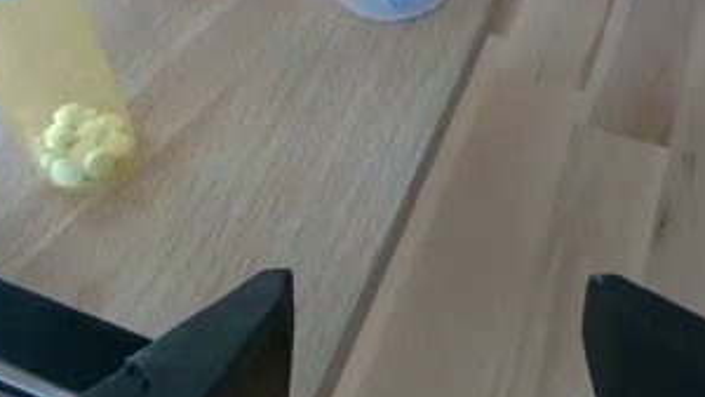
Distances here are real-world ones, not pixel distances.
- Work out how far the spot at 699,369 is from the spot at 217,250. No need to be exact.
- About 102 millimetres
- Estimate depth: the spot at 699,369. No need to be exact.
- About 76 millimetres
- Work out how far the spot at 217,250 is from the camera's viewpoint. No need to be exact.
- About 156 millimetres
- camera to the spot at 142,186 distance pls
No need to be exact.
- About 166 millimetres
- Tell me which of the spot at 309,360 and the spot at 203,66 is more distant from the lens.
- The spot at 203,66
- Which one is deeper in the image, the spot at 252,200 or the spot at 388,306?
- The spot at 388,306
- Roughly how far is the spot at 388,306 from the spot at 142,186 in the actual scene? No need to be exact.
- About 161 millimetres
